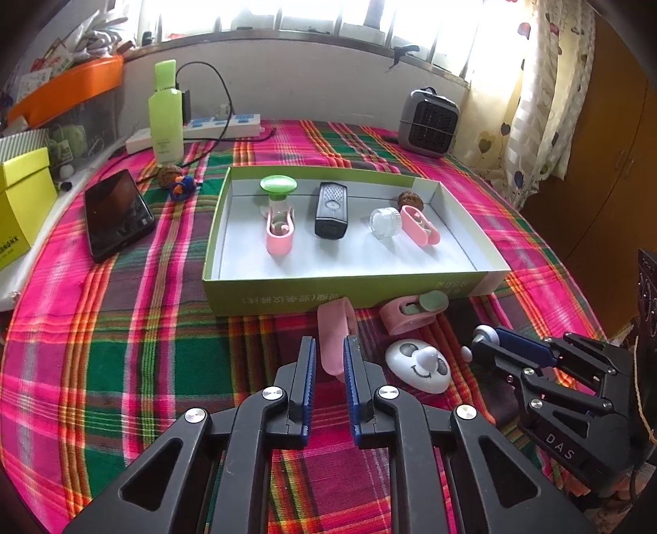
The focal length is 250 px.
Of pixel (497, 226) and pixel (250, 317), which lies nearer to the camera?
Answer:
In the comparison between pixel (497, 226) and pixel (250, 317), the closer to the camera is pixel (250, 317).
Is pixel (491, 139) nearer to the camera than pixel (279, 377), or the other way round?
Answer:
Of the two, pixel (279, 377) and pixel (491, 139), the one nearest the camera is pixel (279, 377).
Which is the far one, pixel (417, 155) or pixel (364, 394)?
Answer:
Checking pixel (417, 155) against pixel (364, 394), the farther from the camera turns out to be pixel (417, 155).
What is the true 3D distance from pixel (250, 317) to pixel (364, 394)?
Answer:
From pixel (250, 317) to pixel (364, 394) it is 103 mm.
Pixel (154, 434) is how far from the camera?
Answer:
Pixel (154, 434) is at a depth of 97 mm.
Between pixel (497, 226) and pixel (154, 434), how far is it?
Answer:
Measured point to point, pixel (154, 434) and pixel (497, 226) are 446 mm apart.
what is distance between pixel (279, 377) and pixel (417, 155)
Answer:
The vector from pixel (279, 377) to pixel (417, 155) has a length of 489 mm.
